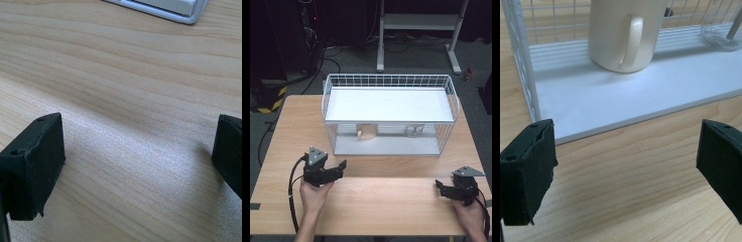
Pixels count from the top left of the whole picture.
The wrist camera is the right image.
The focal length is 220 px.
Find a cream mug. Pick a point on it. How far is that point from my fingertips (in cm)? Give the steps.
Where the fingertips would meet: pixel (623, 135), depth ≈ 11.4 cm
Cream mug: pixel (623, 32), depth ≈ 21.7 cm
Ahead = object depth − fingertip depth = 21.7 − 11.4 = 10.3 cm
Right of the fingertips ≈ 0.9 cm
Down from the fingertips ≈ -9.5 cm
Distance = √(ahead² + right² + down²) = √(10.3² + 0.9² + (-9.5)²) = 14.0 cm
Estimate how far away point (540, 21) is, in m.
0.351
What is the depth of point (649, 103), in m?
0.241
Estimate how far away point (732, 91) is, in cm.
27.3
